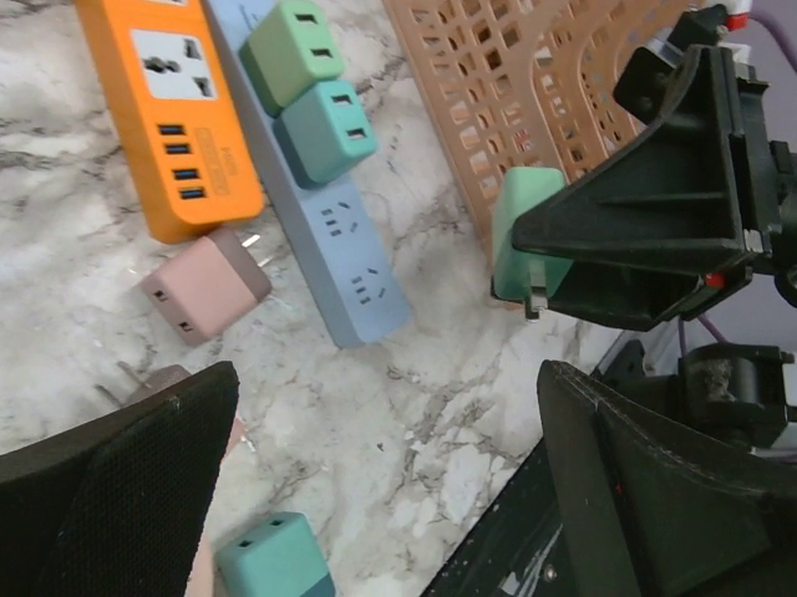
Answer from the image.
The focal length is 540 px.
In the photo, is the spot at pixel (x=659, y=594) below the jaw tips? yes
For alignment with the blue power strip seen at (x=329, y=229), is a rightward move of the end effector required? no
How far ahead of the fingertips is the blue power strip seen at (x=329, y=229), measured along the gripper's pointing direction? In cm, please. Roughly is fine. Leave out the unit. 15
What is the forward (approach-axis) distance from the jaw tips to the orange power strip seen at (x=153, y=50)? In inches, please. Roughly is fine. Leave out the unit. 7
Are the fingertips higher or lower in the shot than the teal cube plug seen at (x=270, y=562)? higher
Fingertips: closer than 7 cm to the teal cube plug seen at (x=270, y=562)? no
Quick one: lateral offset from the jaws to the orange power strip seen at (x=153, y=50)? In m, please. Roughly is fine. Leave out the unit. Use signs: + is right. -0.11
